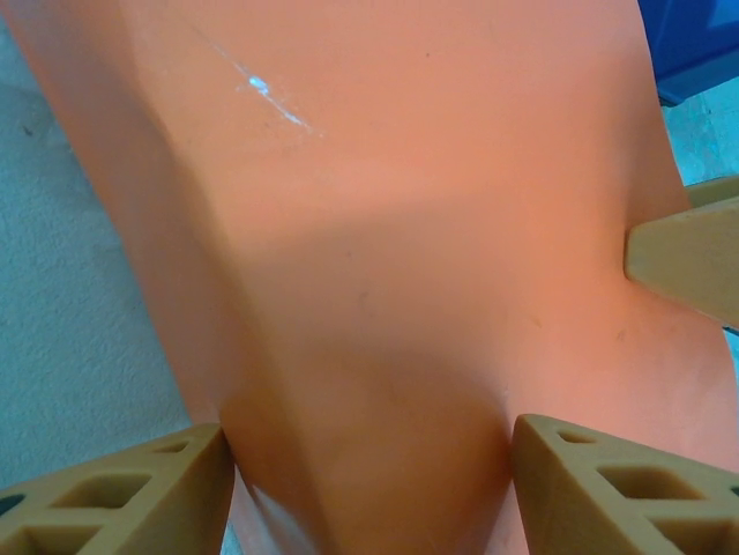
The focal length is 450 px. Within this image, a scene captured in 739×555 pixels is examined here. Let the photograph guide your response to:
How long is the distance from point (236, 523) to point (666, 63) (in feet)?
1.09

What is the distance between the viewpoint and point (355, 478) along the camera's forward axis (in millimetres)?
74

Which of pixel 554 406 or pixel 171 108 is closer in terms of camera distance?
pixel 171 108

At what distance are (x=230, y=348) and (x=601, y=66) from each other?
0.13 m

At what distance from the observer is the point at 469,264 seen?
0.299 feet

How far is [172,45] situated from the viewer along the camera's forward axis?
2.40 inches

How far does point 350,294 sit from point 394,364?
1.5 centimetres

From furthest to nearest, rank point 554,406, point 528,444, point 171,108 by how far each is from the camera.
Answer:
point 554,406
point 528,444
point 171,108

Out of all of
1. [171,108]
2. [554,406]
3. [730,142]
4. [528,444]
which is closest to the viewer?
[171,108]

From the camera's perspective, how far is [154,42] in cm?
6.0

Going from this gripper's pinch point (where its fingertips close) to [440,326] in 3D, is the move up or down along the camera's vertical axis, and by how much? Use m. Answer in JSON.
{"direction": "up", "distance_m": 0.024}

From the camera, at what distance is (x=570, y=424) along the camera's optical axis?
8.4 cm

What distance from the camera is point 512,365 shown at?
0.10 m

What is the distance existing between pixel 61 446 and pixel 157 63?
0.09 m

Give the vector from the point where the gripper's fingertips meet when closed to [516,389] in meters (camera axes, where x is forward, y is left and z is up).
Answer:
(0.003, -0.032, 0.010)

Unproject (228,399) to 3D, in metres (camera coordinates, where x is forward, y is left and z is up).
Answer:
(0.083, 0.025, -0.023)

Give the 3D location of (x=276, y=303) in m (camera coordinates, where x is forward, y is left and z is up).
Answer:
(0.068, 0.013, -0.004)

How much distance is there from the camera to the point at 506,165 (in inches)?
4.00

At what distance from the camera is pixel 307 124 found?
72 millimetres

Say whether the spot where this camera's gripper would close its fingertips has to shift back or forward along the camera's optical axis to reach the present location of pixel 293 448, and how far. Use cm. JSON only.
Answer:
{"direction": "back", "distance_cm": 2.2}

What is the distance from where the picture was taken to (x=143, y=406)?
112mm

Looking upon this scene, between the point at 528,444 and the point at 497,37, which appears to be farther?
the point at 497,37

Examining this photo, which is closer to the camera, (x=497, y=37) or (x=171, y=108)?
(x=171, y=108)

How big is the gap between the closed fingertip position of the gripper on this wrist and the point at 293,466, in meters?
0.02

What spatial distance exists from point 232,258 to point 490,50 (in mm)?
79

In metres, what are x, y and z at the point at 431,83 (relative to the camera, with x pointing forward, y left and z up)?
(0.090, -0.013, 0.038)

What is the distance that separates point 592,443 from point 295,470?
0.167 feet
